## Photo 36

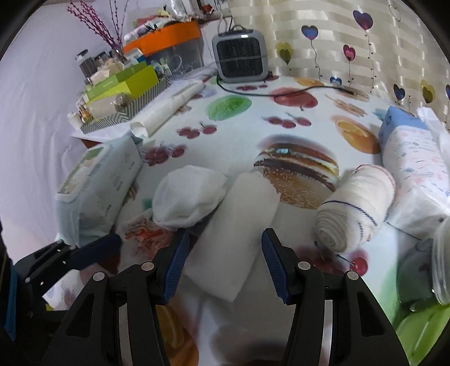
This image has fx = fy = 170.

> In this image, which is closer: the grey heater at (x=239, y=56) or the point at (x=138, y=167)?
The point at (x=138, y=167).
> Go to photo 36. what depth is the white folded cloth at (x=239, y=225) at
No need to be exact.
133 mm.
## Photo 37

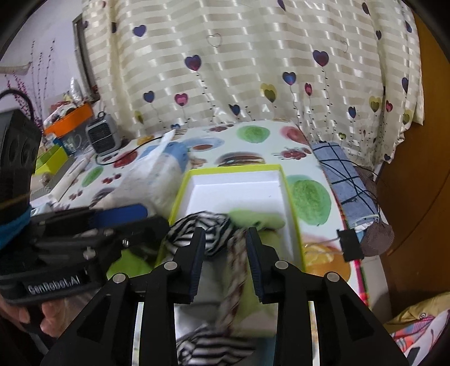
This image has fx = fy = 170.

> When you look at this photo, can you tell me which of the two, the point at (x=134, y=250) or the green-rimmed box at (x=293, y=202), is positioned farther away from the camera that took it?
The green-rimmed box at (x=293, y=202).
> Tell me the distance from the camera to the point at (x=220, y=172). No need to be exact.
280 mm.
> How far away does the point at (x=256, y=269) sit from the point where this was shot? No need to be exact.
84 mm.
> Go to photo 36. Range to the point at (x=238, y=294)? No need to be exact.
111 mm.
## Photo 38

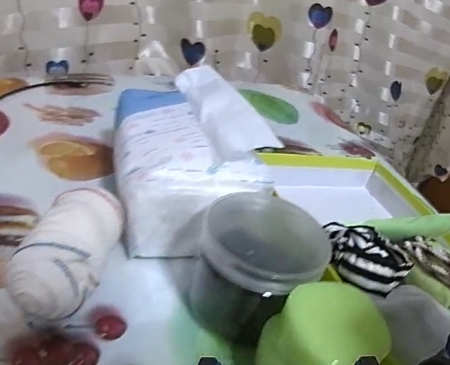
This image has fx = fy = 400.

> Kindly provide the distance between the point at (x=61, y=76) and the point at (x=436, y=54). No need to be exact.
797 mm.
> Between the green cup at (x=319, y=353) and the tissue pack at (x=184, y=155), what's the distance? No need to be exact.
135 mm.
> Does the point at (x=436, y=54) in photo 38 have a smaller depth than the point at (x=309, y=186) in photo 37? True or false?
False.
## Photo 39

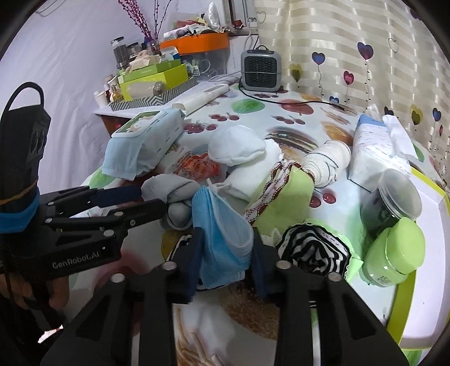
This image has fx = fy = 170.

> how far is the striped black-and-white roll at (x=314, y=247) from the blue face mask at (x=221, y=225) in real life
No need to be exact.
74 mm.
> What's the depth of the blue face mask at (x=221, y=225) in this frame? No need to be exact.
108 mm.
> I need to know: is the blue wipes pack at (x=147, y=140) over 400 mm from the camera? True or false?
False.
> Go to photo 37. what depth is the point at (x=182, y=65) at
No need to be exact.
490 mm.
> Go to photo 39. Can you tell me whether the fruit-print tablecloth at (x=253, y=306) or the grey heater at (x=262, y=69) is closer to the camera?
The fruit-print tablecloth.
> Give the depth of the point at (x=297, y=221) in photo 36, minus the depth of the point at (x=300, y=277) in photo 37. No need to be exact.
68 mm.
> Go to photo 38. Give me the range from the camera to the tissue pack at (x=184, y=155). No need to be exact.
232 mm.
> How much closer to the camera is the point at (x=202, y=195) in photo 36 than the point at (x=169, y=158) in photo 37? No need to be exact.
142 mm.
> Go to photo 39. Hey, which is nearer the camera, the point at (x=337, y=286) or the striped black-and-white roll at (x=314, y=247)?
The point at (x=337, y=286).
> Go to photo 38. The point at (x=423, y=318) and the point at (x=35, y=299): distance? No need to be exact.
205 mm.
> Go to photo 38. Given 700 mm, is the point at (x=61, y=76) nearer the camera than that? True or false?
True.
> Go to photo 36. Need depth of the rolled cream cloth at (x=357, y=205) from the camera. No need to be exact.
86 mm.
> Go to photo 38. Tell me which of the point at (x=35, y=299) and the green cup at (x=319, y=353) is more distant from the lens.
The point at (x=35, y=299).
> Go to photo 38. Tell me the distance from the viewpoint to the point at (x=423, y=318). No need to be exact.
191 mm.
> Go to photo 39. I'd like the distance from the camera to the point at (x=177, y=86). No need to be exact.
506 mm.
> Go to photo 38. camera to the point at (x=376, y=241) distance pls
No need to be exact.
270 mm.
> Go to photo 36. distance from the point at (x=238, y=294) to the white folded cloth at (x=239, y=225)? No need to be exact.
54 mm.
